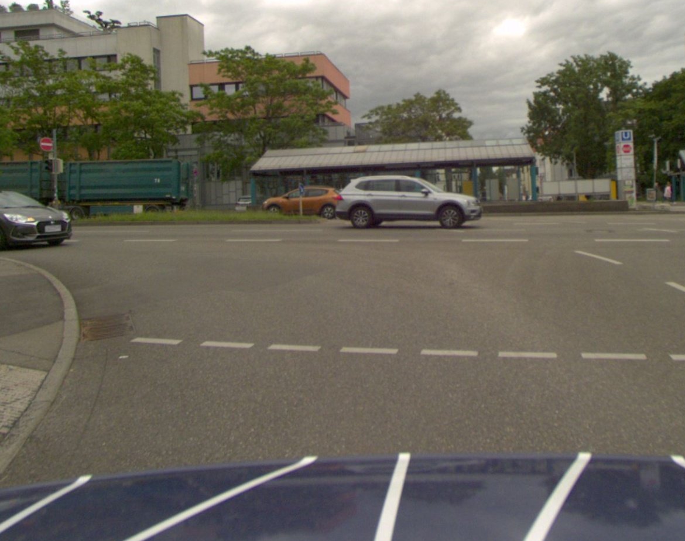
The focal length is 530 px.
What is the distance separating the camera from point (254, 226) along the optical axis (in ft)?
66.9

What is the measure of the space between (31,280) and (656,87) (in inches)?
2855

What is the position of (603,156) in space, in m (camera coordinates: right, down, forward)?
(38.54, -16.38, 72.82)

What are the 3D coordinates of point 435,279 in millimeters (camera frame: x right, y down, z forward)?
(1480, 132, 8202)

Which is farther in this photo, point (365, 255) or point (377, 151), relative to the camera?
point (377, 151)

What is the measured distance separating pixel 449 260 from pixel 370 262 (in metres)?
1.60

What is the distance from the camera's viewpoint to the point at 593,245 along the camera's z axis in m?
10.7

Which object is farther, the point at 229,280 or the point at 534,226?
the point at 534,226

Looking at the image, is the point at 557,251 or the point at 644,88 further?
the point at 644,88

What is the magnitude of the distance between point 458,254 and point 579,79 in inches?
2775

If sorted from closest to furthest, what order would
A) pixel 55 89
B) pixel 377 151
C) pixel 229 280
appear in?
pixel 229 280 < pixel 377 151 < pixel 55 89

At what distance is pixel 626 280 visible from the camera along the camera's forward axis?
284 inches

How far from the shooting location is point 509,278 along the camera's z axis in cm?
791

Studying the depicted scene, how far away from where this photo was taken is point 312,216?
2124 centimetres

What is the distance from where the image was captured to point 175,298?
8.03 m

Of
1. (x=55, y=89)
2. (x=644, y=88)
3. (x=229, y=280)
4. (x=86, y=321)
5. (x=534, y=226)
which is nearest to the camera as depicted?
(x=86, y=321)

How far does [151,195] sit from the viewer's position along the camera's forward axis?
33149mm

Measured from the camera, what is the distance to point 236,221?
21270 millimetres

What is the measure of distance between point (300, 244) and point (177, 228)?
9.03 meters

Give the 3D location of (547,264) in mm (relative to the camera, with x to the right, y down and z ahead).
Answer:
(3482, -80, 8704)

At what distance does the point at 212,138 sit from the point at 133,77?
922cm

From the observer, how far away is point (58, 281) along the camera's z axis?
31.6ft

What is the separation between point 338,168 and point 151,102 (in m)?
16.4
